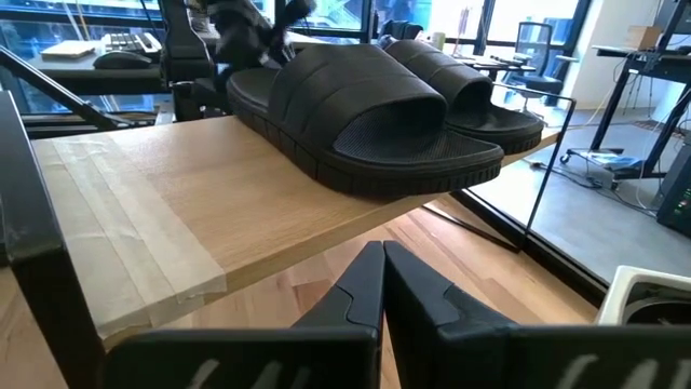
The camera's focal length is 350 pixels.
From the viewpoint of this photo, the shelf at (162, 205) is 0.174 m away.
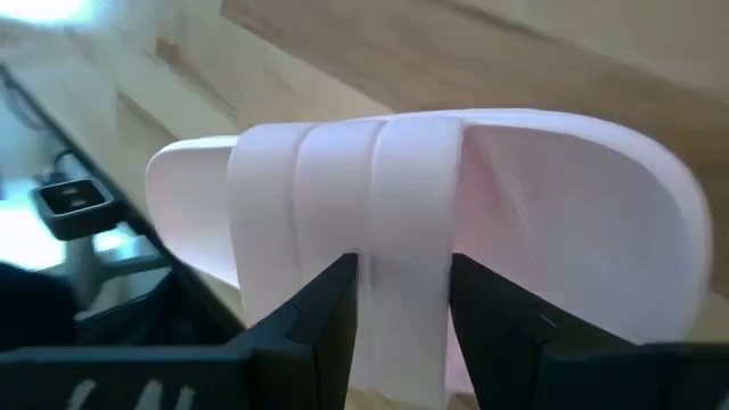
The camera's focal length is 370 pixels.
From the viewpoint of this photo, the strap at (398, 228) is 0.103 m away.
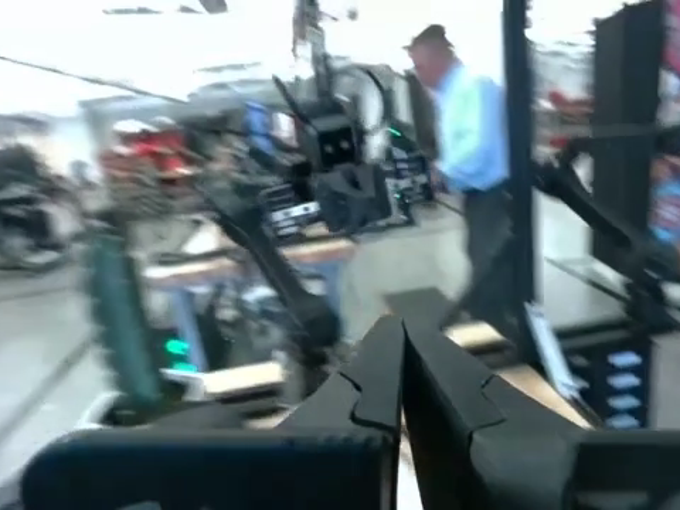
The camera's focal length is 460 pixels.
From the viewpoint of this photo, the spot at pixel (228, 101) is 4.067 m away.
